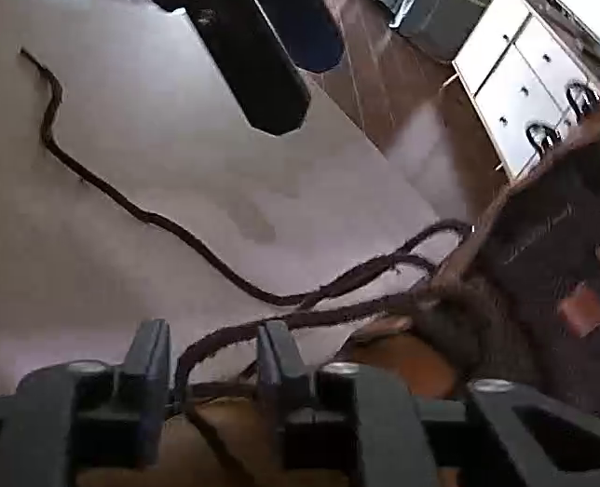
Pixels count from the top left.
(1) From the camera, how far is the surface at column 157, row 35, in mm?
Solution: 495 millimetres.
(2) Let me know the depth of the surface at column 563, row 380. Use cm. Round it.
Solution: 22 centimetres.
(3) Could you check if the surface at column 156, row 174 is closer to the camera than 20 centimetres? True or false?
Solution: False.
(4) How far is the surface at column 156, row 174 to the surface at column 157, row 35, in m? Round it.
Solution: 0.18 metres.
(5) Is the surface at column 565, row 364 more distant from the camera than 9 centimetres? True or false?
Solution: True.
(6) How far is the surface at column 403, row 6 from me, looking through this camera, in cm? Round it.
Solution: 341 centimetres.
